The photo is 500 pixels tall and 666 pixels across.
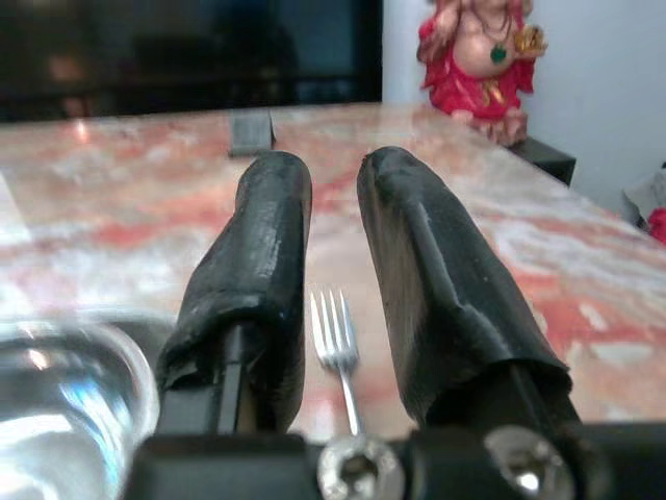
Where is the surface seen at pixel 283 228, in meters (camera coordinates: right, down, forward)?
(-0.008, -0.003, 0.069)

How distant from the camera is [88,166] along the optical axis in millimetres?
582

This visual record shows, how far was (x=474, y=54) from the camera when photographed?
42.29 inches

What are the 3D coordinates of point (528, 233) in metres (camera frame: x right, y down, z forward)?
(0.172, -0.011, 0.366)

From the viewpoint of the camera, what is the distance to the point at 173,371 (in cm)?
6.8

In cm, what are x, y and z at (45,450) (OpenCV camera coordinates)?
(-11.7, 8.3, 17.1)

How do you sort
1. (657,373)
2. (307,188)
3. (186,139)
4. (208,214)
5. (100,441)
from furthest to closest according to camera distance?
(186,139) > (208,214) > (657,373) > (100,441) > (307,188)

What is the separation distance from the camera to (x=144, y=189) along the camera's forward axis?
49.4 cm

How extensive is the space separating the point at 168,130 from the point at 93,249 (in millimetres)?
447

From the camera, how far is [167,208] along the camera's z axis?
438mm

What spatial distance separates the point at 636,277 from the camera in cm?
30.3

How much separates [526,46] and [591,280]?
3.220 ft

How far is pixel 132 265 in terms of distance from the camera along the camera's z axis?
0.340m

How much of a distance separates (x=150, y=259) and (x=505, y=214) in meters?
0.324

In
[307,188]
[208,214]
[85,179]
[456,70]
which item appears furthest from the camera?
[456,70]

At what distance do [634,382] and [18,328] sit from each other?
1.017 feet

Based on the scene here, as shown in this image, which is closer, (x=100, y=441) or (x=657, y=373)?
(x=100, y=441)

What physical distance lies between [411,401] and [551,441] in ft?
0.081

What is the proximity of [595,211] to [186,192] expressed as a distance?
42.6cm

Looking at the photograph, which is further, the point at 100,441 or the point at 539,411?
the point at 100,441

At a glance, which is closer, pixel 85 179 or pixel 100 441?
pixel 100 441

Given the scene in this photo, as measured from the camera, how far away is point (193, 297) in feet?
0.237

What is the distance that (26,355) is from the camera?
0.190m
